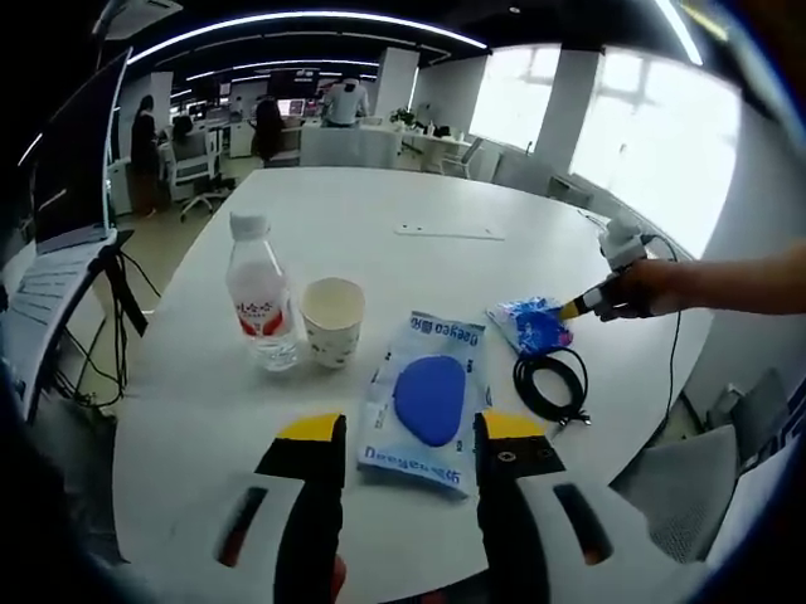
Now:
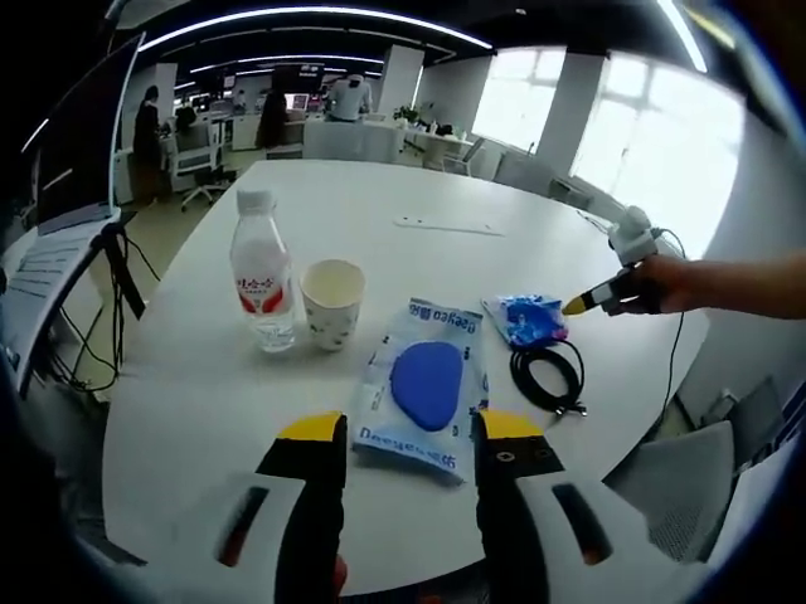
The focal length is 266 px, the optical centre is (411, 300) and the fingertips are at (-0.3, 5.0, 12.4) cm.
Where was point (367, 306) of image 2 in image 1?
[368, 322]
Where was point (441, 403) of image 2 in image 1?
[444, 418]
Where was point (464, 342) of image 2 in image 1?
[466, 355]
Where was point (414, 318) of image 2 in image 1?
[416, 333]
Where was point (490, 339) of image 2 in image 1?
[494, 350]
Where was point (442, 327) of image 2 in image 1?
[444, 341]
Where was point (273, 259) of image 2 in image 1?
[271, 283]
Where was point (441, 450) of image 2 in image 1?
[445, 466]
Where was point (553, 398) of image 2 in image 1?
[556, 408]
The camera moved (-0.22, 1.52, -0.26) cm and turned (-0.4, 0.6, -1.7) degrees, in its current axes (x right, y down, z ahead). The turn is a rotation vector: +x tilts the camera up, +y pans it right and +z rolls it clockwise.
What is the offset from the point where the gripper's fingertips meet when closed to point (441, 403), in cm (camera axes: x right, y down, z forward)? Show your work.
Match in image 1: (444, 418)
Lens distortion: too large to triangulate
Depth: about 24.9 cm
Right of the camera: about 3.0 cm
Down from the camera: about 10.2 cm
Offset = (right, down, depth) - fingertips = (3.0, 10.2, 24.9) - (-0.3, 5.0, 12.4) = (3.3, 5.2, 12.5) cm
Between the fingers? no
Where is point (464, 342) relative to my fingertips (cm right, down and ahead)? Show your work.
Match in image 1: (466, 355)
Lens distortion: small
With the camera's turn undone = (466, 355) rotated by (0.4, -0.6, 1.7) degrees = (461, 355)
Parallax in y = 355 - 342 = 13 px
Pixels from centre = 355 - 300 = 55 px
Depth = (focal length * move down - pixels from centre * move ahead) / parallax = (266 * 1.52 - 55 * (-0.26)) / 13 = (404.32 - (-14.3)) / 13 = 418.62 / 13 = 32.2 cm
Right of the camera = (x - centre x) * depth / focal length = (464 - 411) * 32.2 / 266 = 6.4 cm
Down from the camera = (y - centre y) * depth / focal length = (342 - 300) * 32.2 / 266 = 5.1 cm
Offset = (right, down, depth) - fingertips = (6.4, 5.1, 32.2) - (-0.3, 5.0, 12.4) = (6.7, 0.1, 19.8) cm
Between the fingers? no
